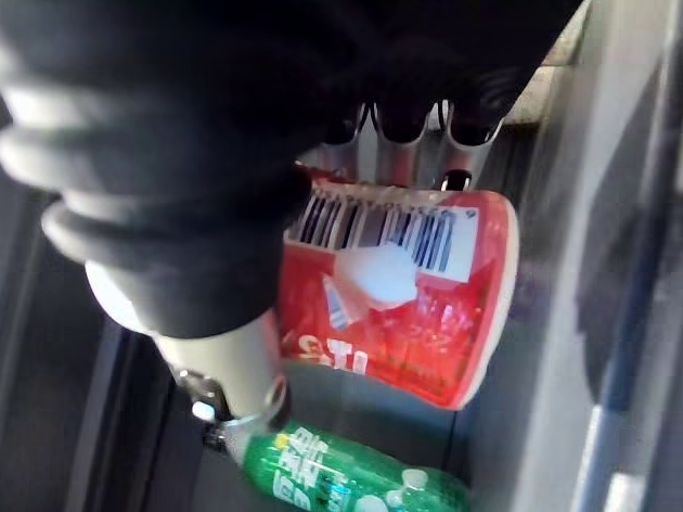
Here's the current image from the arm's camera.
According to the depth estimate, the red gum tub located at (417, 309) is 8.8 centimetres from the camera.
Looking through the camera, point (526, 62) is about 7.6 centimetres away.
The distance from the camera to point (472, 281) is 8.6 centimetres.
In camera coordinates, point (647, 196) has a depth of 9.5 centimetres.
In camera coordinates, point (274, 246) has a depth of 6.4 centimetres.
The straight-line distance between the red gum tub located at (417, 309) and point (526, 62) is 6.3 centimetres.
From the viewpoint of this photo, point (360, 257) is 9.2 centimetres away.
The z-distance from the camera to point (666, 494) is 7.7 centimetres.
